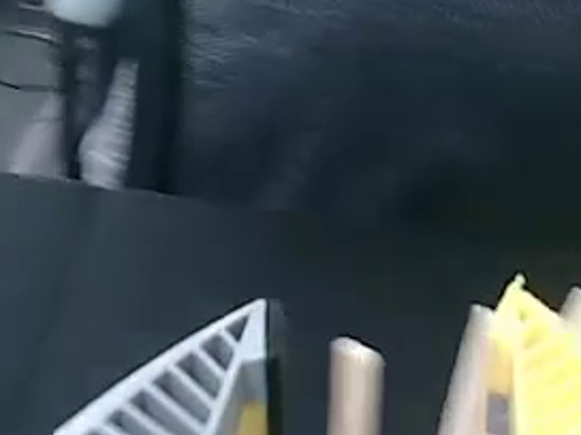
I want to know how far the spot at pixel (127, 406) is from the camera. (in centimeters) Approximately 10.8 cm
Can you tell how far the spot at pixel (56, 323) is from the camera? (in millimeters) Approximately 433 mm
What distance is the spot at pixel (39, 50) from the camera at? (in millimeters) Approximately 1779 mm
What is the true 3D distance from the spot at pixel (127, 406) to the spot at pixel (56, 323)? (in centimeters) Approximately 33.6 cm
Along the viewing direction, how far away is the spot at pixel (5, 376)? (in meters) Approximately 0.409 m
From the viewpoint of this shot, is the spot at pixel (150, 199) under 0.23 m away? No
